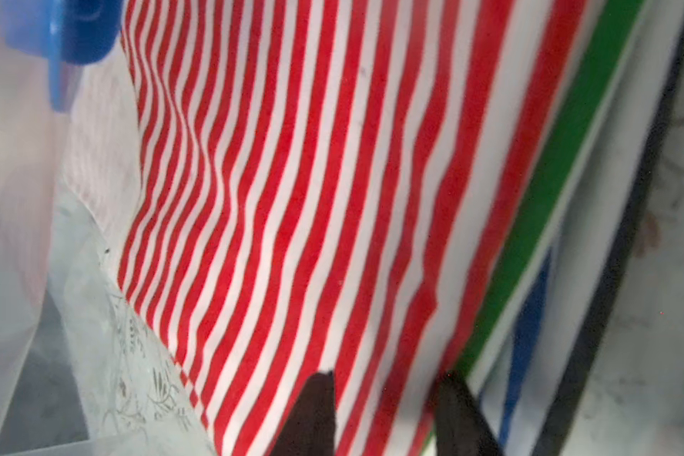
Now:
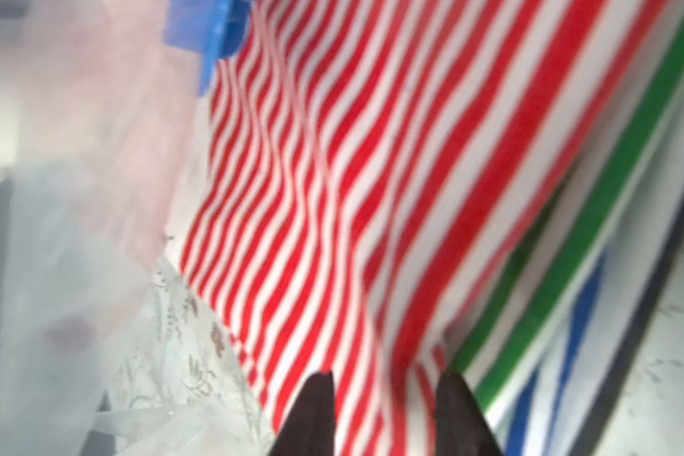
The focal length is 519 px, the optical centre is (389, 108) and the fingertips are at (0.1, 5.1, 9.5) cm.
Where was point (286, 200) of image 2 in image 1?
[216, 206]
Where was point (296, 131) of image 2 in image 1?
[226, 130]
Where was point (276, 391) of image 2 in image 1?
[214, 416]
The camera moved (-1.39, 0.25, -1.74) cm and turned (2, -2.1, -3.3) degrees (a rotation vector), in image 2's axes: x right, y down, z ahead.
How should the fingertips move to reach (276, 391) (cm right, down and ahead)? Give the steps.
Match in image 1: (214, 416)
Lens distortion: small
With the camera's turn undone = (214, 416) rotated by (-2, 2.1, 3.3) degrees = (213, 427)
Disparity in x = 213 - 276 = -63 px
Pixels from centre = 213 - 389 = -176 px
Depth = (focal length * move right - pixels from centre * move ahead) / disparity = (519 * (-1.39) - (-176) * (-1.74)) / (-63) = (-721.41 - 306.24) / (-63) = -1027.65 / (-63) = 16.3 cm
Right of the camera ~ -3.5 cm
Down from the camera ~ 8.3 cm
From the fingertips = (right, down, depth) - fingertips = (-3.5, 8.3, 16.3) - (0.1, 5.1, 9.5) = (-3.6, 3.2, 6.8) cm
Between the fingers? no
